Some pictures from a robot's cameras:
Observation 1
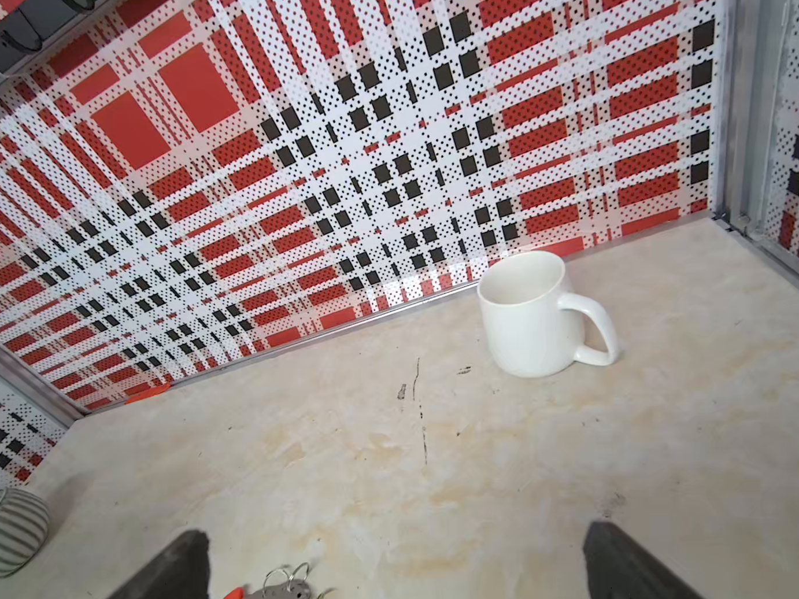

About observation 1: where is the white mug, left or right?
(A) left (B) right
B
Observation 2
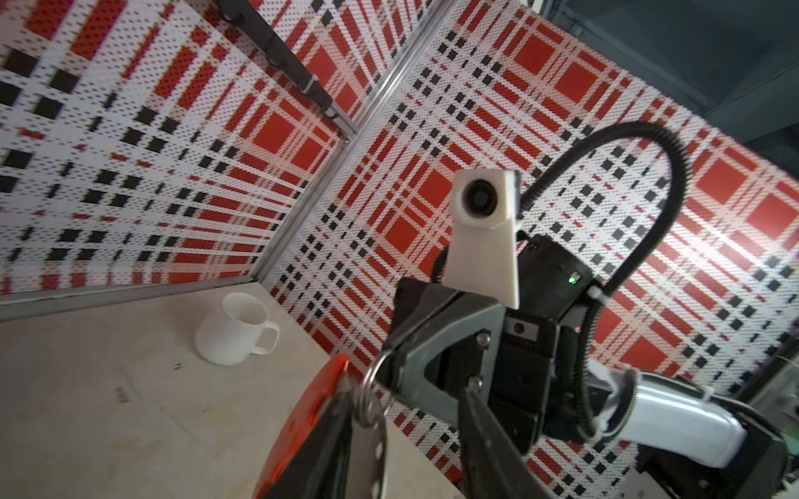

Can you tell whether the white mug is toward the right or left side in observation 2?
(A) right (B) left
B
